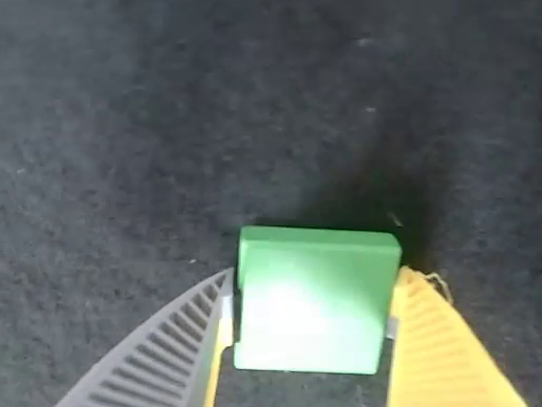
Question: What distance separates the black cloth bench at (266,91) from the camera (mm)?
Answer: 127mm

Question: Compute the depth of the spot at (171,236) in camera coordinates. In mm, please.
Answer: 149mm

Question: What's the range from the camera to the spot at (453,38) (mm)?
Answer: 113mm

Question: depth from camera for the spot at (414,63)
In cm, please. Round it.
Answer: 12cm

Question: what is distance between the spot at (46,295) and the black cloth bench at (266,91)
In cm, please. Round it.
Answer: 11cm

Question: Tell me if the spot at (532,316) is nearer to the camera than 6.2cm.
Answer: No

